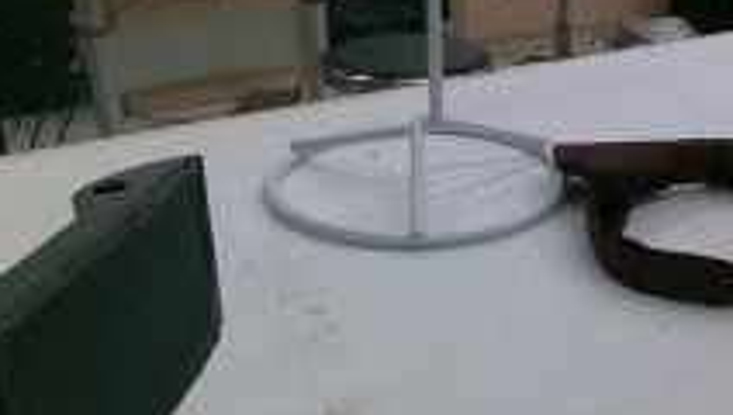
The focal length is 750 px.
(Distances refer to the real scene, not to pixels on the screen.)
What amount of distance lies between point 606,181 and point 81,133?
2466mm

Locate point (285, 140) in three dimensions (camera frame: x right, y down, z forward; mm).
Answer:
(-41, -36, 411)

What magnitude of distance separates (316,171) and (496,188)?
88mm

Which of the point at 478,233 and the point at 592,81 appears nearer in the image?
the point at 478,233

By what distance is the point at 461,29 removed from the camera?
2.997 metres

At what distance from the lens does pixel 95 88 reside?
1.819 meters

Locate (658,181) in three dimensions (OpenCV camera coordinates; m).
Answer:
(0.125, -0.011, 0.306)

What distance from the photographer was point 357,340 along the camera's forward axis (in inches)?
9.37

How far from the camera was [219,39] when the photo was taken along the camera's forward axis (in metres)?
1.973

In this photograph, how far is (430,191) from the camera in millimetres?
337

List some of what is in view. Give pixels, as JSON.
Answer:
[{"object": "bow tie", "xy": [724, 216]}]

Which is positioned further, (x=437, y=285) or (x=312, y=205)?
(x=312, y=205)

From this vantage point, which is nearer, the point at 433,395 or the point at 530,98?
the point at 433,395

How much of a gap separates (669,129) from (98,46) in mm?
1575

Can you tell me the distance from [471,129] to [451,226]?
0.367 feet

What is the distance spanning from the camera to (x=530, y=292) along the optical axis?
255 mm

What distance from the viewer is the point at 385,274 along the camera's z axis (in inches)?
10.77

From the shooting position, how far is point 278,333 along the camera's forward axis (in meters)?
0.244
